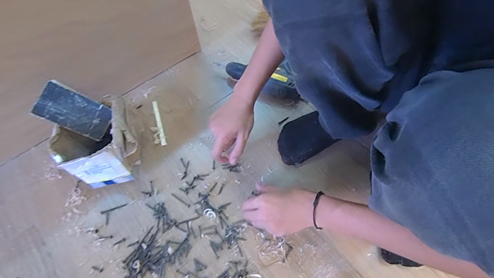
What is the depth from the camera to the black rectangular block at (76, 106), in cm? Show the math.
Edge pixels: (40, 95), (108, 129)
Real span parallel to the image plane ≈ 14.1 cm
Apparent span = √((108 - 40)² + (129 - 95)²) = 76 px
Focal length ≈ 250 px
Distance = focal length · real span / apparent span = 250 · 14.1 / 76 = 46.4 cm
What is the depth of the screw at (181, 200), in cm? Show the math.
Edge pixels: (171, 193), (190, 206)
Real span parallel to the image plane ≈ 4.6 cm
Apparent span = √((190 - 171)² + (206 - 193)²) = 23 px
Distance = focal length · real span / apparent span = 250 · 4.6 / 23 = 50.0 cm
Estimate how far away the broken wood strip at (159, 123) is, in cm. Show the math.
Edge pixels: (154, 100), (164, 145)
Real span parallel to the image plane ≈ 10.7 cm
Apparent span = √((164 - 154)² + (145 - 100)²) = 46 px
Distance = focal length · real span / apparent span = 250 · 10.7 / 46 = 58.2 cm
